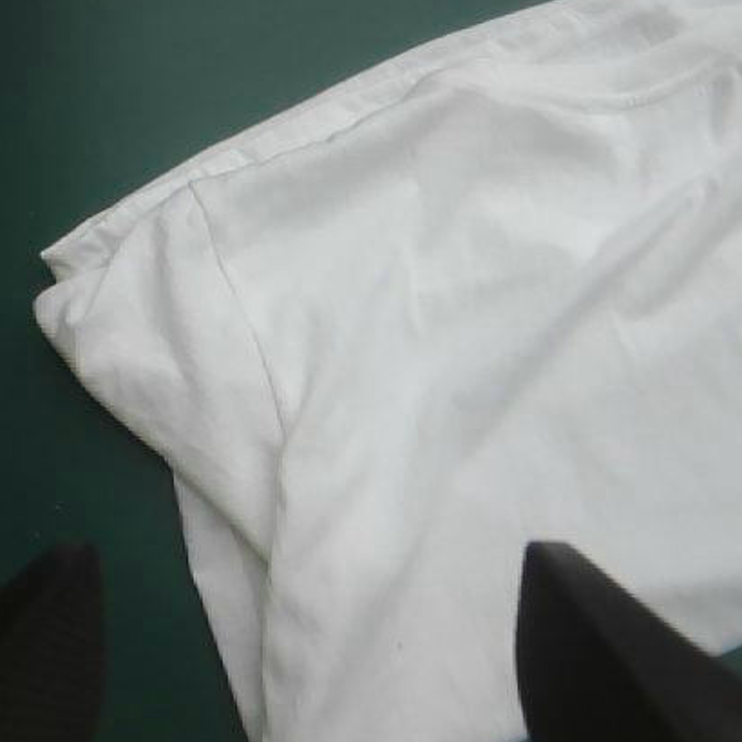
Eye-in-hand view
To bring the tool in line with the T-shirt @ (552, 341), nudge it right.
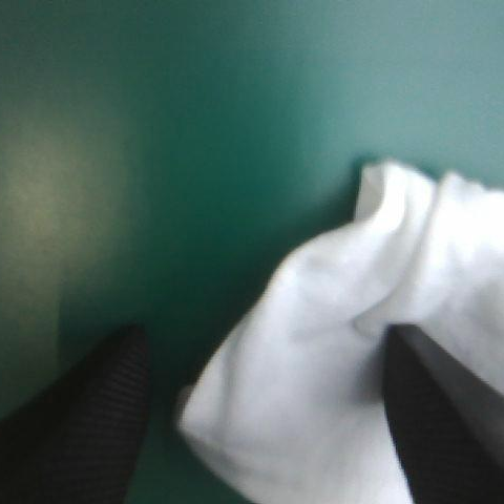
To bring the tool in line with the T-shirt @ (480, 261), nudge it right.
